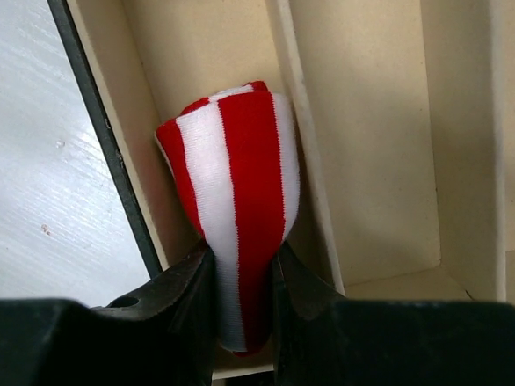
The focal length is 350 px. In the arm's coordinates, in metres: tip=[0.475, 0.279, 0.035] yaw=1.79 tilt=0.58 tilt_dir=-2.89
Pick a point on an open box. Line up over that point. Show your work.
Open box: pixel (101, 134)
Spot straight below the gripper: (245, 236)
Gap right in the image ≈ -0.043 m
Gap up in the image ≈ 0.047 m
Image right, in the arm's axes = (cos(yaw), sin(yaw)) = (cos(1.79), sin(1.79)) = (-0.217, 0.976)
Image up, in the arm's axes = (-sin(yaw), cos(yaw)) = (-0.976, -0.217)
Move = gap right × image right + gap up × image up = -0.043 × (-0.217, 0.976) + 0.047 × (-0.976, -0.217) = (-0.037, -0.052) m
New position = tip + move = (0.475, 0.279) + (-0.037, -0.052) = (0.438, 0.227) m
Length of the move = √((-0.037)² + (-0.052)²) = 0.064 m
Lined up to begin with (within 0.02 m)? 0.064 ≥ 0.02, so no
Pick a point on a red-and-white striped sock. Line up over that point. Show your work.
Red-and-white striped sock: pixel (233, 169)
Spot straight below the gripper: (245, 236)
Gap right in the image ≈ -0.001 m
Gap up in the image ≈ 0.037 m
Image right, in the arm's axes = (cos(yaw), sin(yaw)) = (cos(1.79), sin(1.79)) = (-0.217, 0.976)
Image up, in the arm's axes = (-sin(yaw), cos(yaw)) = (-0.976, -0.217)
Move = gap right × image right + gap up × image up = -0.001 × (-0.217, 0.976) + 0.037 × (-0.976, -0.217) = (-0.036, -0.009) m
New position = tip + move = (0.475, 0.279) + (-0.036, -0.009) = (0.439, 0.270) m
Length of the move = √((-0.036)² + (-0.009)²) = 0.037 m
Lined up to begin with (within 0.02 m)? 0.037 ≥ 0.02, so no
